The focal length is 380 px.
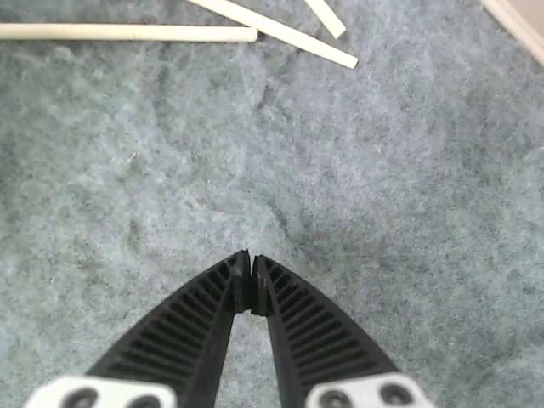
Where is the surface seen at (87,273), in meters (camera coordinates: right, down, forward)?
(-0.077, 0.027, 0.154)

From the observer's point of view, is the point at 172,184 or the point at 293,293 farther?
the point at 172,184

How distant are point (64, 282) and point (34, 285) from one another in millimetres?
11

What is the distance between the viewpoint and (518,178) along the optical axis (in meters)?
0.170

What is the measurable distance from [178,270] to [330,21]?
12.0 cm

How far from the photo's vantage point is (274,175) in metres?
0.160

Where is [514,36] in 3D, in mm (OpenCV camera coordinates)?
(101, -73, 166)

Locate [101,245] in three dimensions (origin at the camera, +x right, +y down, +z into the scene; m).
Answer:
(-0.072, 0.016, 0.154)

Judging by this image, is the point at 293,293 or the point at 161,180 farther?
the point at 161,180

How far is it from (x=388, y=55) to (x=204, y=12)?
78mm

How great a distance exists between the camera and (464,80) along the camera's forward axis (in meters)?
0.166

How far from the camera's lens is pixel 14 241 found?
0.151 meters

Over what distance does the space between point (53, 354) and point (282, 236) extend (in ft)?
0.336

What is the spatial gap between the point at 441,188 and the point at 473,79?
4.9 centimetres

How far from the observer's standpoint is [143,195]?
0.155m

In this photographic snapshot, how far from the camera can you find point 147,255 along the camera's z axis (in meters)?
0.156

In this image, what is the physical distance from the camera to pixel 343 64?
161 mm

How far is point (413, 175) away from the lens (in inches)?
6.54

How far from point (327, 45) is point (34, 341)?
0.169 metres

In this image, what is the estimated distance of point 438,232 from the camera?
0.168m
